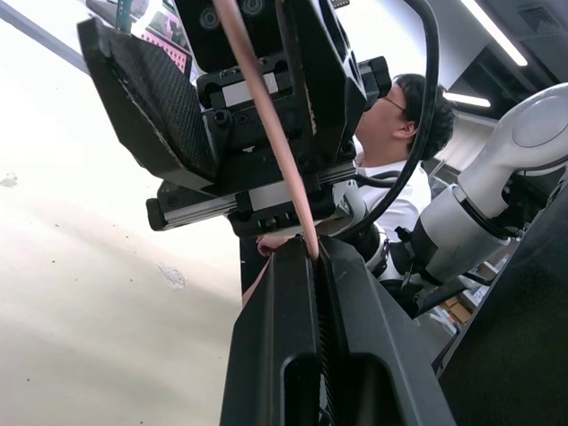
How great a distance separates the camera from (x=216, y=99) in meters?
0.14

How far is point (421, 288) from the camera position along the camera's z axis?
1.054 feet

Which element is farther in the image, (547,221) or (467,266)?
(467,266)

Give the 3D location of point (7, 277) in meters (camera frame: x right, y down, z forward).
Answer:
(-0.153, 0.036, 0.193)

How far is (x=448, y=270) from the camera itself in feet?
1.02

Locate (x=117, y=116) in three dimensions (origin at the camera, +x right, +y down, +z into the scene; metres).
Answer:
(-0.031, -0.018, 0.066)

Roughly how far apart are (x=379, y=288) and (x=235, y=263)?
12.15 inches

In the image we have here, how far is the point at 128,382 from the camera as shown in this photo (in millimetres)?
187

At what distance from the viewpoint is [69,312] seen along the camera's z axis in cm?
20.0

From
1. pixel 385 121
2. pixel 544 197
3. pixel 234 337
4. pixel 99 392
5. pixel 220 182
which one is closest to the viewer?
pixel 234 337

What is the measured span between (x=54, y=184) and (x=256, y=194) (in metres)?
0.24

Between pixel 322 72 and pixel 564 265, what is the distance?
193mm

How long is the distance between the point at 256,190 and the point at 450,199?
0.23 m

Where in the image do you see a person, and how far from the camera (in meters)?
[391, 133], 0.912 meters

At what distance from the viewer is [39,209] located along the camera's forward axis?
251 mm

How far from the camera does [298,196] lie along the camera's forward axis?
0.08 metres

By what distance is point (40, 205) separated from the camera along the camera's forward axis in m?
0.26

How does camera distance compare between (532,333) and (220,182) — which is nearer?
(220,182)
